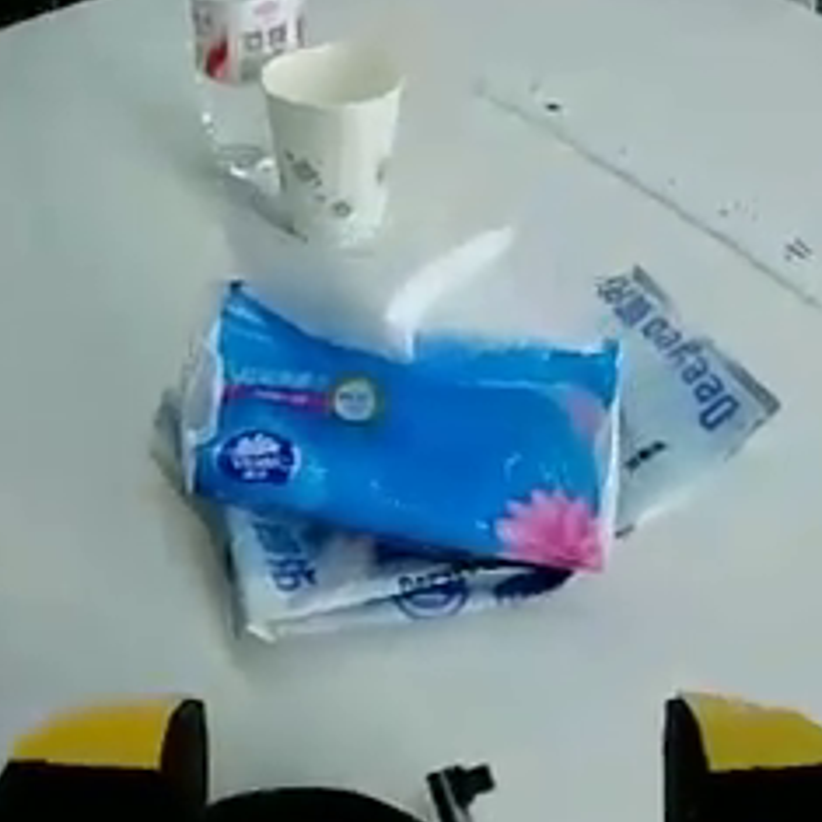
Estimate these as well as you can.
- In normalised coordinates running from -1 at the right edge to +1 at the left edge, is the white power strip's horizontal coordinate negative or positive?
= negative
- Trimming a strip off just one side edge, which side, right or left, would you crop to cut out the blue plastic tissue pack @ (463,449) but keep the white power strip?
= left
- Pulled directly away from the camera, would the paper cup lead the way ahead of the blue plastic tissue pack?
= yes
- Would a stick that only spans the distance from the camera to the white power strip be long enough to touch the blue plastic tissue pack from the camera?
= yes
